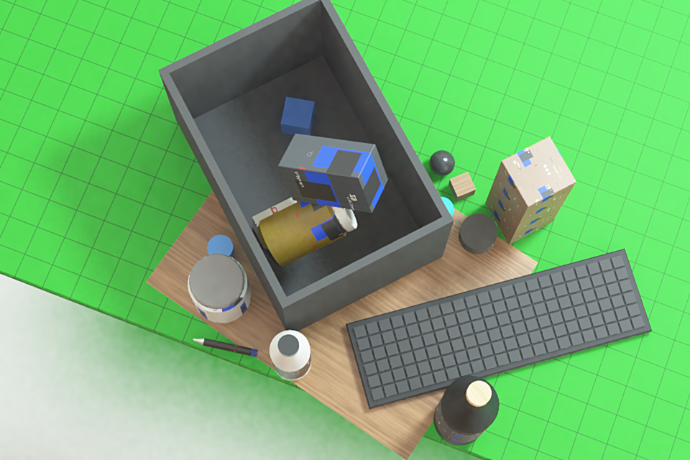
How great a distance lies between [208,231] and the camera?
2.106 m

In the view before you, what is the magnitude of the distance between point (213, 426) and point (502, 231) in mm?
857

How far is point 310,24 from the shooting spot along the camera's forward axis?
203.1 cm

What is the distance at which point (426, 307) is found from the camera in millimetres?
2065

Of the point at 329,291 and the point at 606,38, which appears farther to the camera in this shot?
the point at 606,38

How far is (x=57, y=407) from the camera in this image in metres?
2.699

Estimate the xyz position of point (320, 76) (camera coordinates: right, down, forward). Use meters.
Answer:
(-0.038, -0.238, 2.164)

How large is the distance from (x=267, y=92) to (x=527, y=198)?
485 millimetres

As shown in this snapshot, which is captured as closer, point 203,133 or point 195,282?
point 195,282

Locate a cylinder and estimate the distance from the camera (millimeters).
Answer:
(221,246), 2068 millimeters

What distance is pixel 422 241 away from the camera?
6.271 feet

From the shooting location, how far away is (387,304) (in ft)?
6.825

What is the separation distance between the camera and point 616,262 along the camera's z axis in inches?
81.86

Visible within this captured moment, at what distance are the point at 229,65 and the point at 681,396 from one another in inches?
32.23

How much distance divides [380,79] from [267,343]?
449mm

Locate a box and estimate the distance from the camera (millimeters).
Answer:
[333, 172], 1850 millimeters

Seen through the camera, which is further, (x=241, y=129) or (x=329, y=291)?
(x=241, y=129)

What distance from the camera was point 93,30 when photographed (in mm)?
2185

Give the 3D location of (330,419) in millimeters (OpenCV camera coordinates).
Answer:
(-27, 366, 2695)
